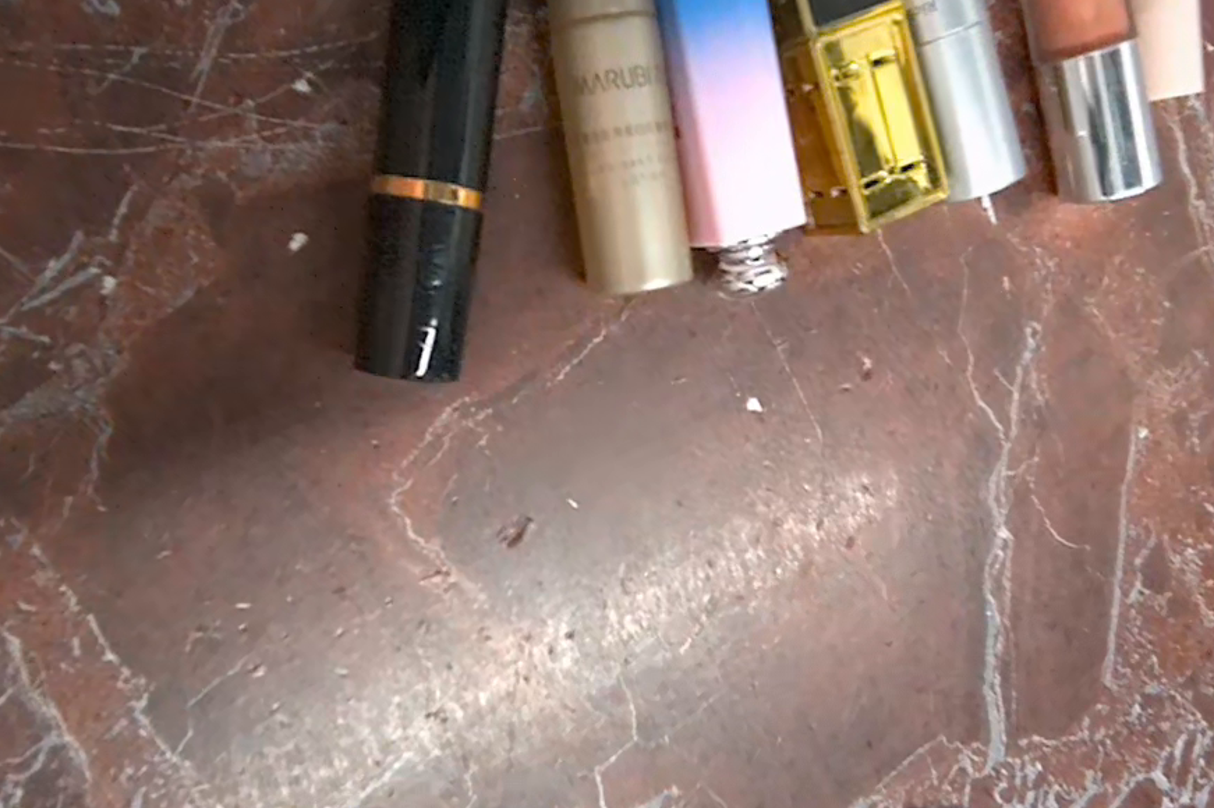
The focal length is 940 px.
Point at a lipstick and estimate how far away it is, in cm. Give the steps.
Pixel: (424, 223)
Opposite edges: (382, 119), (491, 132)
Apparent span = sqrt((491 - 382)^2 + (132 - 119)^2) = 110 px
Actual span ≈ 1.8 cm
Distance = focal length * actual span / apparent span = 940 * 1.8 / 110 = 15.4 cm
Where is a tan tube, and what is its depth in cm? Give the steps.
Pixel: (609, 67)
Opposite edges: (561, 111), (668, 94)
Apparent span = sqrt((668 - 561)^2 + (111 - 94)^2) = 108 px
Actual span ≈ 2.0 cm
Distance = focal length * actual span / apparent span = 940 * 2.0 / 108 = 17.4 cm
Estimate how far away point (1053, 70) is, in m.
0.22
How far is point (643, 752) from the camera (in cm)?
20.1
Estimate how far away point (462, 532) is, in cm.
18.3
